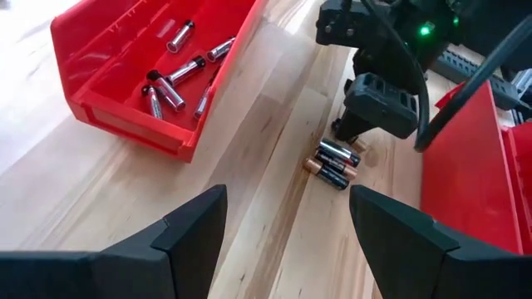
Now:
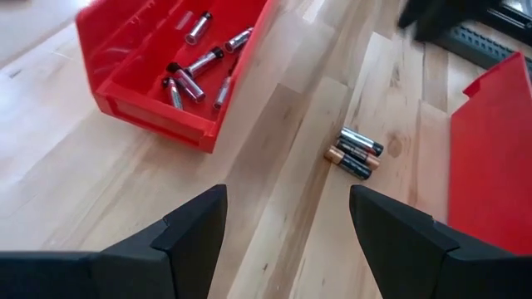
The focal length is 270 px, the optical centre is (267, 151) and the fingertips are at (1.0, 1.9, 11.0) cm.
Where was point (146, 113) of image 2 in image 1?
[123, 121]
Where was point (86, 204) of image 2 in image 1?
[58, 212]
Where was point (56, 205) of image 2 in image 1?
[26, 213]
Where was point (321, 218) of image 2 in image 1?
[299, 229]
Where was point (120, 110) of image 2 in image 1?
[96, 118]
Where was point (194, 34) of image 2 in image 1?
[176, 42]
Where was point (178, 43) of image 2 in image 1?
[159, 51]
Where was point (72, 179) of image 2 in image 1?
[44, 187]
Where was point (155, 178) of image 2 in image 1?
[132, 186]
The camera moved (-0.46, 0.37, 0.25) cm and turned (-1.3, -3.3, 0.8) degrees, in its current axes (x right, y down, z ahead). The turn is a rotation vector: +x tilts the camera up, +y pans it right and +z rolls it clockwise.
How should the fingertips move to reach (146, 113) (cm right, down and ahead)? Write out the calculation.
Match in image 1: (123, 121)
Lens distortion: small
Corrected for the turn = (123, 121) rotated by (1.3, 3.3, -0.8) degrees = (142, 118)
Disparity in y = 118 − 113 = 5 px, too small to triangulate
Depth by eye ≈ 20.1 cm
Right of the camera = (x − centre x) × depth ÷ focal length = (146 − 267) × 20.1 ÷ 270 = -9.0 cm
Down from the camera = (y − centre y) × depth ÷ focal length = (113 − 151) × 20.1 ÷ 270 = -2.8 cm
From the fingertips = (right, down, depth) − fingertips = (-9.0, -2.8, 20.1) − (1.0, 1.9, 11.0) = (-10.0, -4.7, 9.1) cm
Between the fingers? no
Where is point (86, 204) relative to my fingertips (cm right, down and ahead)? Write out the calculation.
Match in image 1: (58, 212)
Lens distortion: small
Corrected for the turn = (58, 212) rotated by (1.3, 3.3, -0.8) degrees = (84, 206)
Disparity in x = 84 − 86 = -2 px, too small to triangulate
Depth by eye ≈ 20.3 cm
Right of the camera ≈ -13.8 cm
Down from the camera ≈ 4.0 cm
From the fingertips = (right, down, depth) − fingertips = (-13.8, 4.0, 20.3) − (1.0, 1.9, 11.0) = (-14.8, 2.1, 9.3) cm
Between the fingers? no
